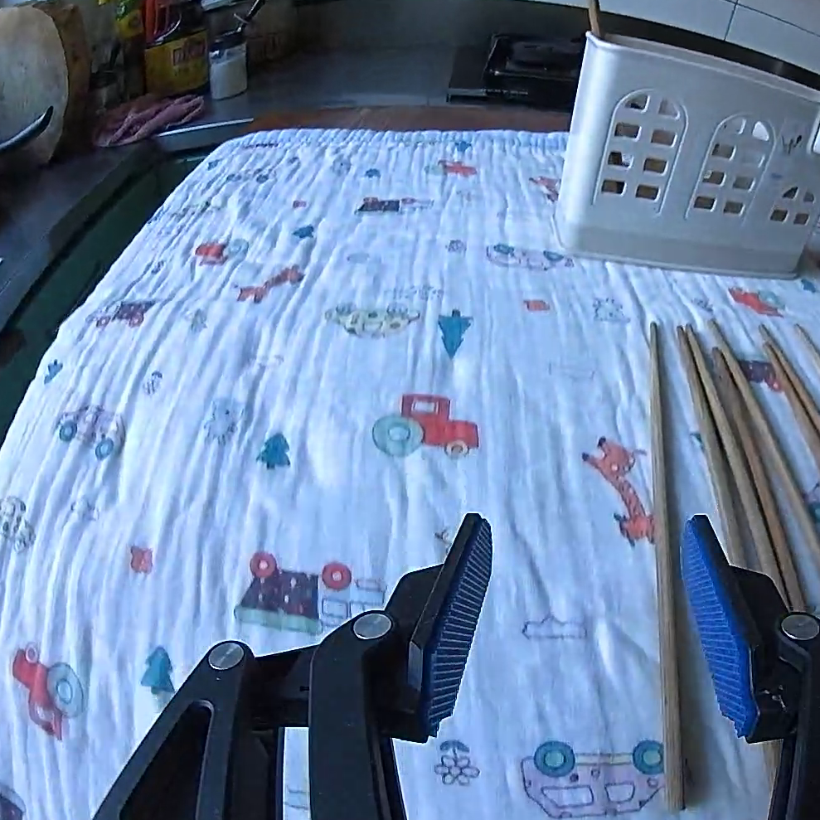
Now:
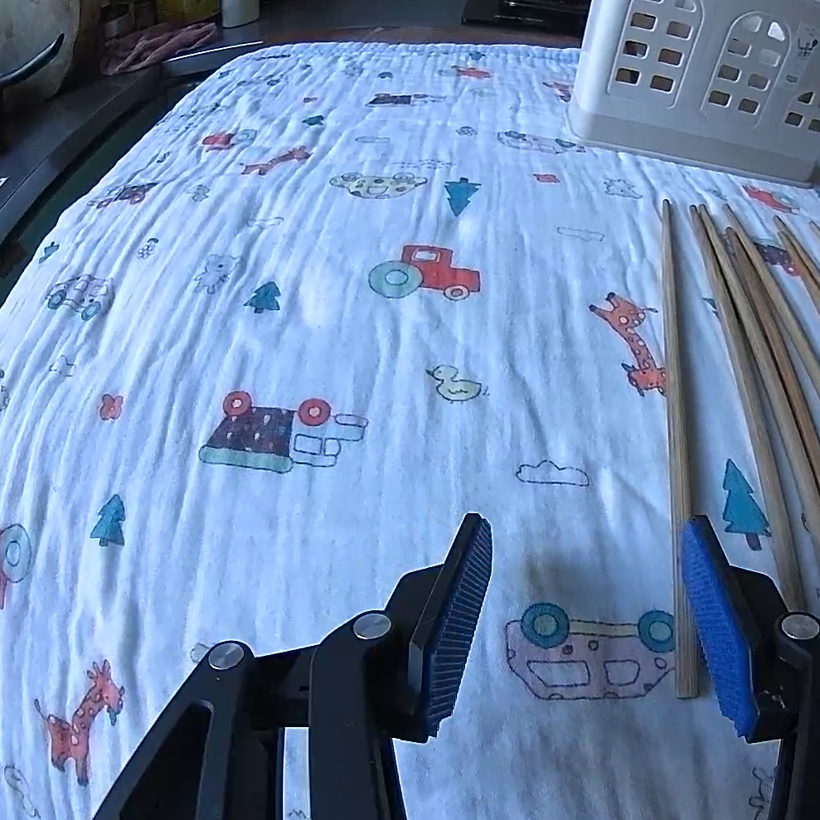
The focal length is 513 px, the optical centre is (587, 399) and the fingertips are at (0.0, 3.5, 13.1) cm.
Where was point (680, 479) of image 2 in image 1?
[667, 626]
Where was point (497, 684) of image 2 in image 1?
[518, 807]
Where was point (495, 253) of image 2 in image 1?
[490, 400]
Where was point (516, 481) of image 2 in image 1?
[523, 637]
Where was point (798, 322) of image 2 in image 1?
[779, 445]
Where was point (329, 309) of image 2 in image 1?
[338, 467]
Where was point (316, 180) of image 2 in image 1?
[311, 312]
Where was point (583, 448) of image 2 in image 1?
[580, 601]
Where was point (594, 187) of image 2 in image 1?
[582, 313]
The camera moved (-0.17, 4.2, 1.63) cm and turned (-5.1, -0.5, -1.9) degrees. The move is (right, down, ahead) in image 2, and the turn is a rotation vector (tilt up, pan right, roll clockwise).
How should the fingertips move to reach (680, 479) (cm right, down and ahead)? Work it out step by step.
Match in image 1: (667, 626)
Lens distortion: too large to triangulate
Depth by eye ≈ 16.0 cm
Right of the camera = (x - centre x) * depth / focal length = (680 - 587) * 16.0 / 513 = 2.9 cm
Down from the camera = (y - centre y) * depth / focal length = (479 - 399) * 16.0 / 513 = 2.5 cm
Offset = (right, down, depth) - fingertips = (2.9, 2.5, 16.0) - (0.0, 3.5, 13.1) = (2.9, -1.0, 2.9) cm
Would closing now pinch that exact spot? no
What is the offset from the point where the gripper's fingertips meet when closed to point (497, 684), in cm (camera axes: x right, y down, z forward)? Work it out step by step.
Match in image 1: (518, 807)
Lens distortion: too large to triangulate
Depth by eye ≈ 11.5 cm
Right of the camera ≈ -2.3 cm
Down from the camera ≈ 7.3 cm
Offset = (right, down, depth) - fingertips = (-2.3, 7.3, 11.5) - (0.0, 3.5, 13.1) = (-2.3, 3.8, -1.6) cm
Would closing now pinch that exact spot? no
